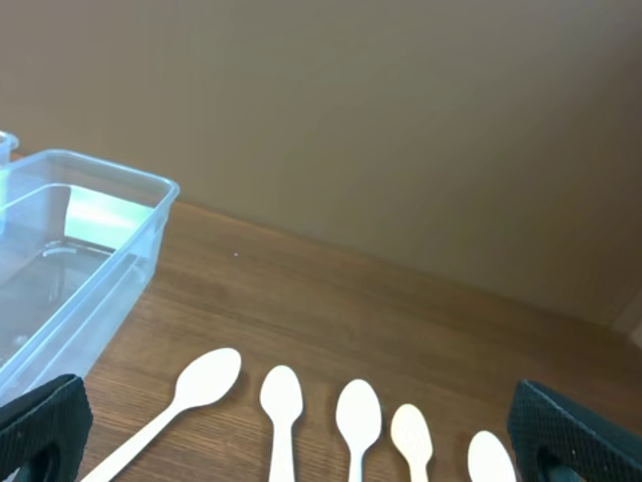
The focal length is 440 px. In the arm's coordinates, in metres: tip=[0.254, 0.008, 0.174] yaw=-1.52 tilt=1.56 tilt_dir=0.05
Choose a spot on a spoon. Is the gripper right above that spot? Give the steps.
Spoon: at (209, 376)
Spot straight below the gripper: below the picture
Gap right in the picture ~ -0.020 m
Gap up in the picture ~ 0.184 m
Picture right, in the arm's axes = (cos(yaw), sin(yaw)) = (cos(-1.52), sin(-1.52)) = (0.051, -0.999)
Picture up, in the arm's axes = (-sin(yaw), cos(yaw)) = (0.999, 0.051)
Move = gap right * picture right + gap up * picture up = -0.020 * (0.051, -0.999) + 0.184 * (0.999, 0.051) = (0.183, 0.029) m
Goal = tip + move = (0.254, 0.008) + (0.183, 0.029) = (0.437, 0.037) m
Length of the move = sqrt(0.183**2 + 0.029**2) = 0.185 m
Lined up (within 0.02 m)? 0.185 >= 0.02, so no
